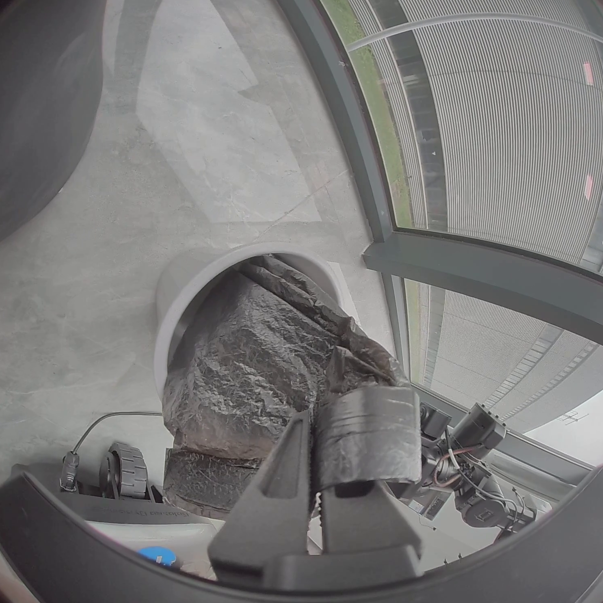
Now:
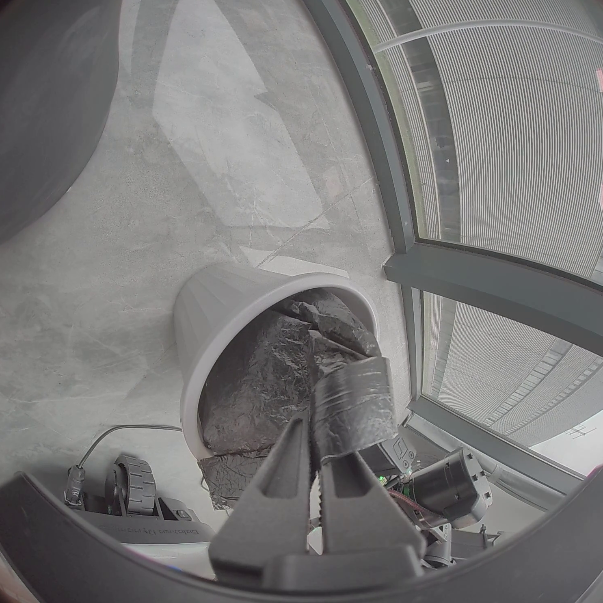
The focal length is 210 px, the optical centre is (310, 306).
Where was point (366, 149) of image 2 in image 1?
[340, 143]
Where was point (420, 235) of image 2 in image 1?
[399, 224]
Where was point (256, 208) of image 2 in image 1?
[233, 201]
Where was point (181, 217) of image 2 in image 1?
[163, 212]
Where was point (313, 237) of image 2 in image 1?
[290, 227]
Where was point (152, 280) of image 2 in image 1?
[138, 271]
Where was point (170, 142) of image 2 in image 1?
[152, 144]
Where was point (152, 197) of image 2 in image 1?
[136, 194]
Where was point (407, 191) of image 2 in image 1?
[383, 181]
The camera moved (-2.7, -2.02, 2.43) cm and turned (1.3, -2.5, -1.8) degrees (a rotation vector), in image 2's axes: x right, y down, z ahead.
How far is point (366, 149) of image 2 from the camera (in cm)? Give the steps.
Same point in image 1: (340, 143)
Lens distortion: too large to triangulate
Depth by eye ≈ 44.5 cm
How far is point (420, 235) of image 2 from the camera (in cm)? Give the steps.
Same point in image 1: (399, 224)
Lens distortion: too large to triangulate
Depth by eye ≈ 63.6 cm
